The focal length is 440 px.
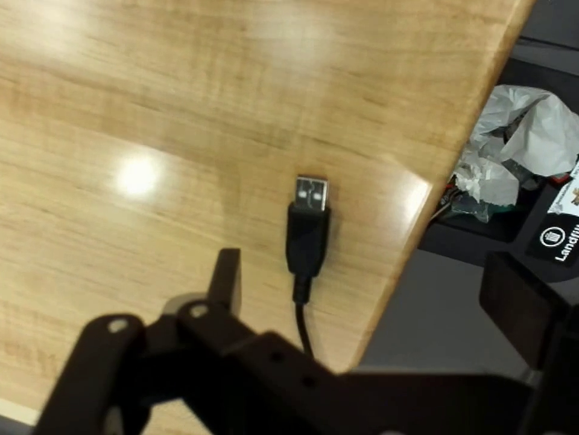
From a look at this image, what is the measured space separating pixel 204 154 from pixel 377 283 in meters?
0.090

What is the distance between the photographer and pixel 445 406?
0.085m

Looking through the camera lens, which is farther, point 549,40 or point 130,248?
point 549,40

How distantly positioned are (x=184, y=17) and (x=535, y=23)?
54.9 centimetres

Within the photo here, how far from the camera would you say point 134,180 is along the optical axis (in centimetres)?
18.7

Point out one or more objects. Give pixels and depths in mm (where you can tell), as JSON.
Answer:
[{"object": "black USB cable", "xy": [309, 238]}, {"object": "plug", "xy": [311, 196], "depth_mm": 172}, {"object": "table", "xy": [17, 272], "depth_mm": 221}]

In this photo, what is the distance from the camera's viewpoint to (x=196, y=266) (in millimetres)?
201

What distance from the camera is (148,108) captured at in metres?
0.172

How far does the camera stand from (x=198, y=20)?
0.506 feet

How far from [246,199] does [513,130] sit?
457mm

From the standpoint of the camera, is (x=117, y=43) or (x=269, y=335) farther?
(x=117, y=43)

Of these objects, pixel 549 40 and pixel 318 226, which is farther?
pixel 549 40

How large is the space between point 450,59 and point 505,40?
17mm

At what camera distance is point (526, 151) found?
0.501 meters

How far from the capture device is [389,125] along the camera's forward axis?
16.0 centimetres

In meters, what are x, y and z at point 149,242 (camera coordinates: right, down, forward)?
(-0.063, 0.011, 0.200)

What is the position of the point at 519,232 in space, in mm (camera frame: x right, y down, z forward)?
(340, 23, 660)

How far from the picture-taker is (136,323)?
0.106m
